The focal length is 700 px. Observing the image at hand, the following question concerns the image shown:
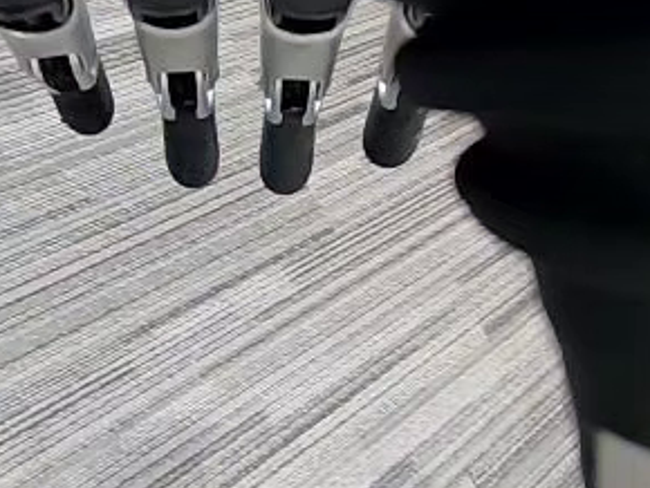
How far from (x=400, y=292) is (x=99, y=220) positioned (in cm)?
32.1

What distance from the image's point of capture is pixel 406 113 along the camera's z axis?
146mm

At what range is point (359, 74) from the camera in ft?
2.62

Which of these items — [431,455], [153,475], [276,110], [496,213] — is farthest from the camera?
[431,455]

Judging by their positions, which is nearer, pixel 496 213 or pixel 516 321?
pixel 496 213

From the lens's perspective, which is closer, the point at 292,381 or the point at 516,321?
the point at 292,381

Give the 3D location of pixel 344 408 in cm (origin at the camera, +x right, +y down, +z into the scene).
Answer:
(1.8, 15.8, 66.8)

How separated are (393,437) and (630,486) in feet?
2.11

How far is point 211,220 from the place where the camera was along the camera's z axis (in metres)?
0.65

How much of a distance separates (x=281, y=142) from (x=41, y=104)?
18.79 inches

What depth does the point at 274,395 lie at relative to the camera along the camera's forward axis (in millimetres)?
631

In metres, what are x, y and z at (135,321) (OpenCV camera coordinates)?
(-0.161, 0.066, 0.580)

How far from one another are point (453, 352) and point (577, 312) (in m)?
0.71

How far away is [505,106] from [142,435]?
55.1cm

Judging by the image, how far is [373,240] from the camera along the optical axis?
0.74 m

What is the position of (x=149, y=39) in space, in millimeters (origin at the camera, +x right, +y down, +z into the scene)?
(-33, -38, 130)

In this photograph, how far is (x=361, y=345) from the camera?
0.70m

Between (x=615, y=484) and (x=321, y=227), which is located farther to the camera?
(x=321, y=227)

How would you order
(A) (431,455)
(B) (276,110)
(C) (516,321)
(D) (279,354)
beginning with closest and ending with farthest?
(B) (276,110) < (D) (279,354) < (A) (431,455) < (C) (516,321)

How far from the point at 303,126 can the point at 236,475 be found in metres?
0.48

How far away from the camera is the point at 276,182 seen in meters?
0.20

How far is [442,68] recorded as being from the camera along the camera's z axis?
2.52 inches

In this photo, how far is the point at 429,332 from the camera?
751 mm
